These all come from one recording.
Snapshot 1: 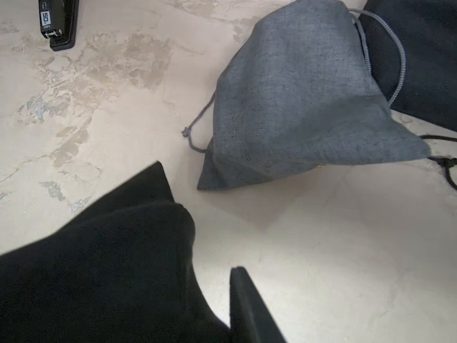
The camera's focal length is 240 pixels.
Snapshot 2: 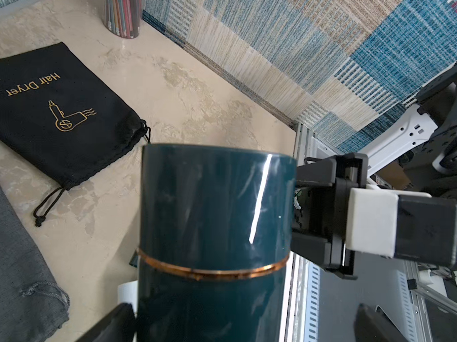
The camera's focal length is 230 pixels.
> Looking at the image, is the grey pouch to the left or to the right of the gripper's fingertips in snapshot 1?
right
